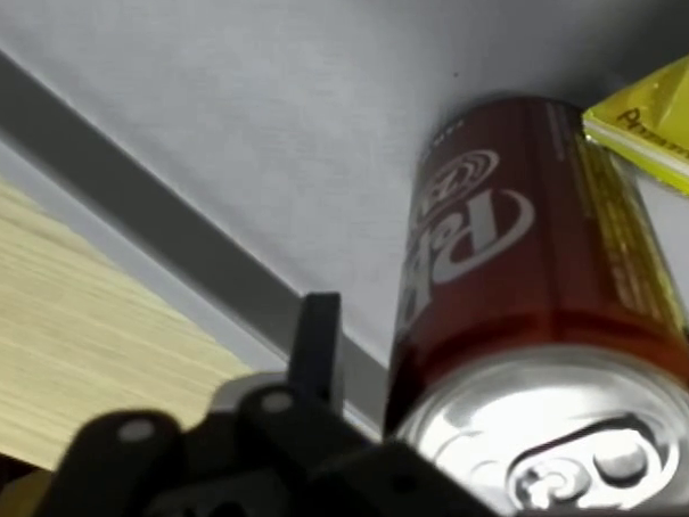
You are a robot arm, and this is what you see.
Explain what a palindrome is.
A palindrome is a word or phrase that reads the same forwards and backwards.

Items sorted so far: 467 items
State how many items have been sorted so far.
467 items

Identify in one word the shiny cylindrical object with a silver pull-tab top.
Can

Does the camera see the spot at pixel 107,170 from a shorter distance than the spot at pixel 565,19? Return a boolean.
False

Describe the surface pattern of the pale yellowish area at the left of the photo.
It has a fine, streaky pattern like light wood grain.

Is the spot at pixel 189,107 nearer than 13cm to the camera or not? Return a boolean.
False

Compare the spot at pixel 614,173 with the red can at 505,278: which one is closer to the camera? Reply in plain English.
The red can at 505,278.

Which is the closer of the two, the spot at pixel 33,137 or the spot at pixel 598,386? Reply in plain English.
Pretty sure it's the spot at pixel 598,386.

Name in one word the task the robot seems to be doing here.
Grasping

